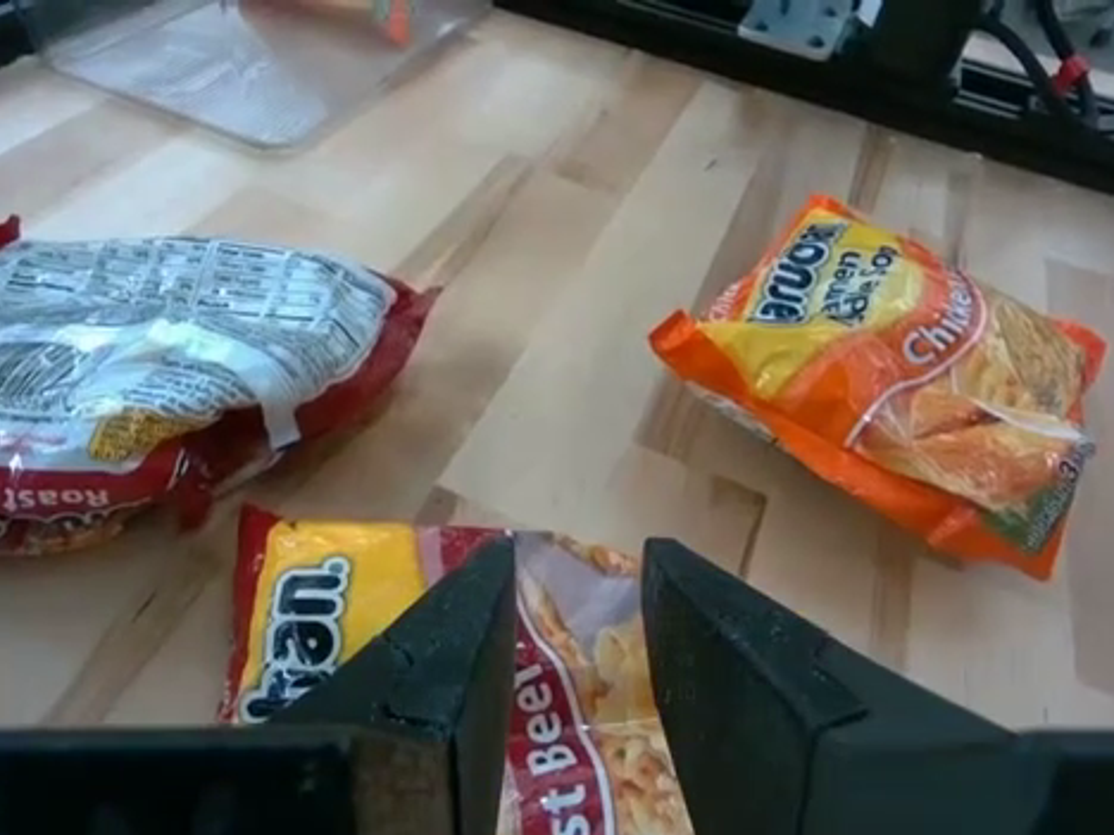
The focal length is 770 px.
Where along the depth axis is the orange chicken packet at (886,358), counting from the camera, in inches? Approximately 8.6 inches.
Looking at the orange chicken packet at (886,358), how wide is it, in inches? The orange chicken packet at (886,358): about 4.2 inches.
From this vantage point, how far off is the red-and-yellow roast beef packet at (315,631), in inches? It's 5.9 inches away.
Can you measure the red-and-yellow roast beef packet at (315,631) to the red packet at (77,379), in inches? approx 3.1 inches
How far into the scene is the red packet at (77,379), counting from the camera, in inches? It's roughly 6.7 inches from the lens.
